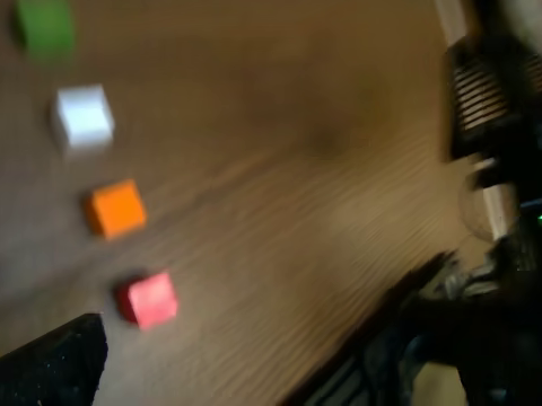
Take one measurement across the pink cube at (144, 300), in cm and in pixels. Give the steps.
Real size ≈ 4.1 cm
Edges: (117, 310), (174, 291)
Size in pixels = √((174 - 117)² + (310 - 291)²) = 60 px
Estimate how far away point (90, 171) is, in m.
0.24
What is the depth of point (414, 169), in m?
0.52
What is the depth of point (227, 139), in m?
0.32
